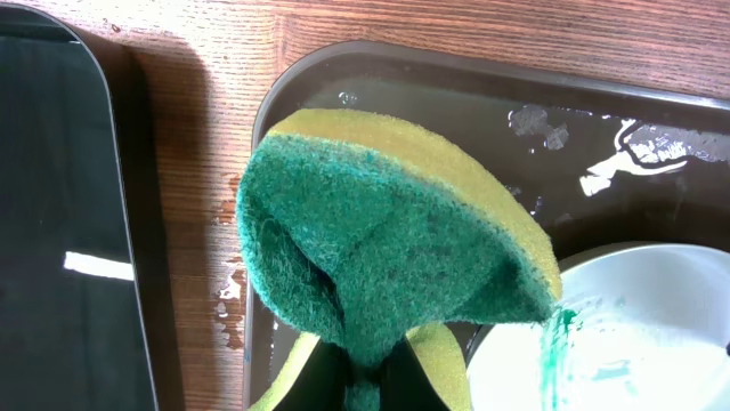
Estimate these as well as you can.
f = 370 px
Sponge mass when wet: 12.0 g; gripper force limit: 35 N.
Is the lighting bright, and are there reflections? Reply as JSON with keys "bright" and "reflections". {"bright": true, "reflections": true}
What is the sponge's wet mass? 12.0 g
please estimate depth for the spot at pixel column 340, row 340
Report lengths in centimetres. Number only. 7.8
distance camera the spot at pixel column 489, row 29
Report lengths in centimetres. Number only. 16.4
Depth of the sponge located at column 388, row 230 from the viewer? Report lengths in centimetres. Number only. 7.2
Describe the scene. A gripper is pinching a green and yellow sponge so that it folds in the middle. Below it is a dark, wet tray holding a white round dish with a green smear on it. Another dark tray sits to the left, all on a wooden surface.
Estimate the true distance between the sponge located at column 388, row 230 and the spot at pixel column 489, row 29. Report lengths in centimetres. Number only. 13.4
